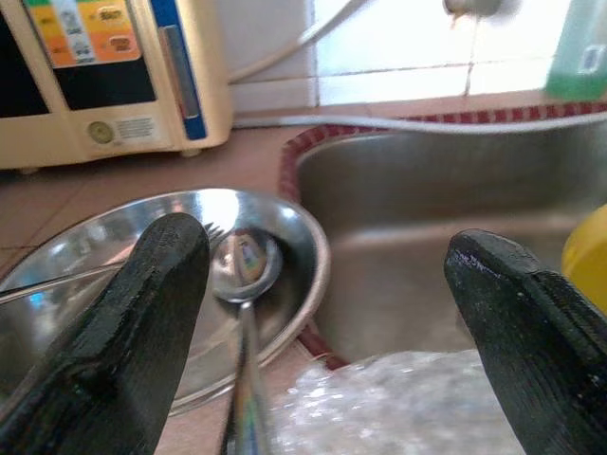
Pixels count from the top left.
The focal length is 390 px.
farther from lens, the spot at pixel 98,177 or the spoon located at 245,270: spot at pixel 98,177
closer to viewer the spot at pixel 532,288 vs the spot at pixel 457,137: spot at pixel 532,288
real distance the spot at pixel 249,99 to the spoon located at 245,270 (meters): 0.323
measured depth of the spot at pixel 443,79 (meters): 0.473
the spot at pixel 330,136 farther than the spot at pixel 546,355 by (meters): 0.346
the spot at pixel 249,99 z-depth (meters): 0.468
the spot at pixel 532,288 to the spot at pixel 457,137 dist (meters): 0.375
